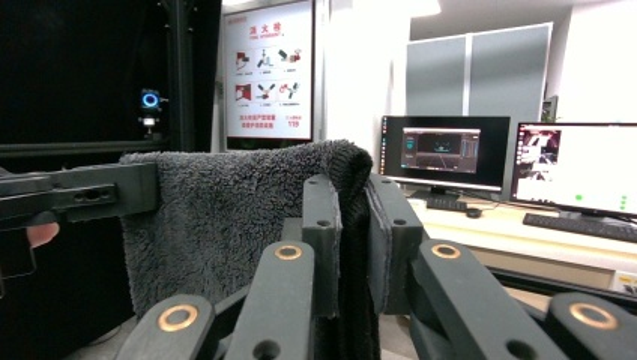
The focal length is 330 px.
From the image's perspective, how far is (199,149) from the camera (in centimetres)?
150.9

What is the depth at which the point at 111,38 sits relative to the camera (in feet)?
4.265

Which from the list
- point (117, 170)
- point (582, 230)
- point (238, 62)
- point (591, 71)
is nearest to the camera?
point (117, 170)

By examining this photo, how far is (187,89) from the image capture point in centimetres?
145.5

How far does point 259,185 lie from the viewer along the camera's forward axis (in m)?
0.131

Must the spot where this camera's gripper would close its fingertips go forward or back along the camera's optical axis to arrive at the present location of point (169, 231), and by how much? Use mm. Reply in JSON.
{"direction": "forward", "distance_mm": 50}

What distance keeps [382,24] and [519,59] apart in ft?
2.269

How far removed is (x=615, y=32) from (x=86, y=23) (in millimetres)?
3373

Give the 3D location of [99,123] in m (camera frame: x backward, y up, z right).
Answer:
(-1.307, 0.226, -0.878)

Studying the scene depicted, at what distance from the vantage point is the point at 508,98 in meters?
1.634

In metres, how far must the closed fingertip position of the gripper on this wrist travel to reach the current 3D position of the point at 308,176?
0.014

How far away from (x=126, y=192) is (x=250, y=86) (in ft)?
5.132

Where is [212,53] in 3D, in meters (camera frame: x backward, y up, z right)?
(-1.396, 0.543, -0.452)

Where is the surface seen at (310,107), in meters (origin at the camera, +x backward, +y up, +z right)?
(-1.468, 0.326, -0.034)

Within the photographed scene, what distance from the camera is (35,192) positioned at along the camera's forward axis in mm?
136

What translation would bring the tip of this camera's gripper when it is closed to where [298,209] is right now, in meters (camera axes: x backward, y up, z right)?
(-0.003, -0.004, -0.016)

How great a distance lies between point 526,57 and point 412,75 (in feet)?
1.840

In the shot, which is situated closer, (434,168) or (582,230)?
(582,230)

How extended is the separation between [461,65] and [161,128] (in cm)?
155.0

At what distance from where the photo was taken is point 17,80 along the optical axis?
1.072 meters

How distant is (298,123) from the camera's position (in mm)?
1515

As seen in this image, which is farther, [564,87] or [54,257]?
[564,87]

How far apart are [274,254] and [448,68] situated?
1948 mm

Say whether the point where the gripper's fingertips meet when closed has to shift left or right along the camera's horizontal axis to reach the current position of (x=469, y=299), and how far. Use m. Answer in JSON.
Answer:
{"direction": "right", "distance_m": 0.017}

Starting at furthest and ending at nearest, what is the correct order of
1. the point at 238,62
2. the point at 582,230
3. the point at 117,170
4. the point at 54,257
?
the point at 238,62 → the point at 54,257 → the point at 582,230 → the point at 117,170

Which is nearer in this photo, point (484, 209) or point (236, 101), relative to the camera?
point (484, 209)

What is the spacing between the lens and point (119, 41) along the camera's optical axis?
132.4 centimetres
